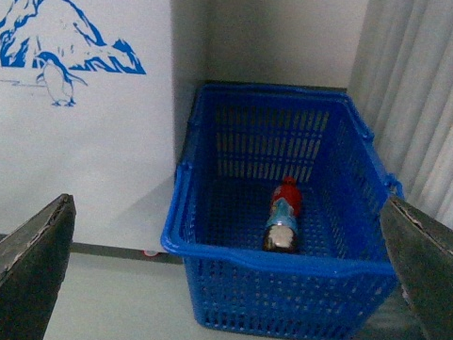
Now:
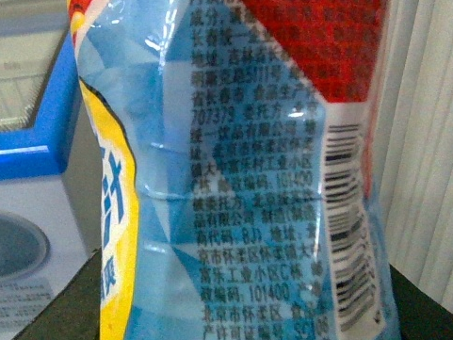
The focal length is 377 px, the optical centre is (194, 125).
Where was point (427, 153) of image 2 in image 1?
out of view
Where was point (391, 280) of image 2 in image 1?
on the gripper
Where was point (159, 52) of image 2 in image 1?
out of view
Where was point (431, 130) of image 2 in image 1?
out of view
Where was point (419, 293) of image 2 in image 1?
on the gripper
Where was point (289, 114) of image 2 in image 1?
out of view
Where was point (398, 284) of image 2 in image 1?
on the gripper
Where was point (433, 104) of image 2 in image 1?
out of view
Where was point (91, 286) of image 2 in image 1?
on the gripper
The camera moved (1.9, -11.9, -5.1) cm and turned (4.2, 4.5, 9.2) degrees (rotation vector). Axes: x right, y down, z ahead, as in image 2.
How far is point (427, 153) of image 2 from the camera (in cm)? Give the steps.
In image 1: out of view, so can't triangulate
Depth ≈ 48.1 cm
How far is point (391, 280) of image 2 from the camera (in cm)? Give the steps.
In image 1: it moves with the camera, so can't triangulate
Depth ≈ 6.8 cm
